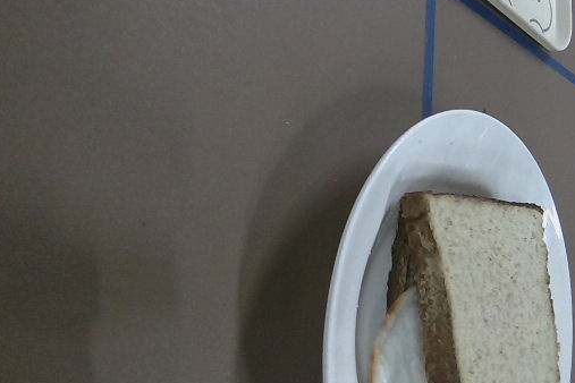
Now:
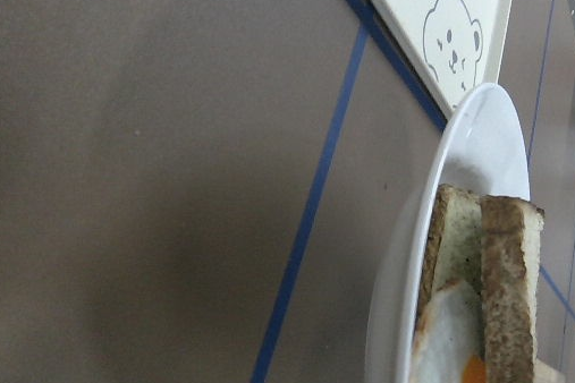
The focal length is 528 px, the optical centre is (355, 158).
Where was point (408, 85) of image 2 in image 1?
[483, 15]
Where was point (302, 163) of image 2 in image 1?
[410, 111]
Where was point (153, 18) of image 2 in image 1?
[278, 37]
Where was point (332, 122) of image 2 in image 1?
[426, 70]
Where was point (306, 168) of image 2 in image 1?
[414, 114]
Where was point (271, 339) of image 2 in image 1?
hidden
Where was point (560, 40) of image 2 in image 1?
out of view
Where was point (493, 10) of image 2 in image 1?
out of view
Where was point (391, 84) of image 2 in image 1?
[468, 20]
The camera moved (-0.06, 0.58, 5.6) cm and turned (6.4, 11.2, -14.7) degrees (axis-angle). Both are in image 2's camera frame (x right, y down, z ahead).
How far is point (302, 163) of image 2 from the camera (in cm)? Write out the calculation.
Same point in image 1: (410, 111)
Lens distortion: small
Without the rotation = (410, 111) rotated by (-6.4, -11.2, 14.7) degrees = (310, 172)
Shift in y = 172 − 163 = 9 px, too small to triangulate
Depth by eye ≈ 25.4 cm
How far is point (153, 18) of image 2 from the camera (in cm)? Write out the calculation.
Same point in image 1: (278, 37)
Lens distortion: small
Without the rotation = (278, 37) rotated by (-6.4, -11.2, 14.7) degrees = (199, 64)
Shift in x = 199 − 153 = 46 px
Pixels from centre = 199 − 355 = -156 px
Depth = (focal length × move right − pixels from centre × move ahead) / shift = (528 × (-0.06) − (-156) × 5.6) / 46 = (-31.68 − (-873.6)) / 46 = 841.92 / 46 = 18.3 cm
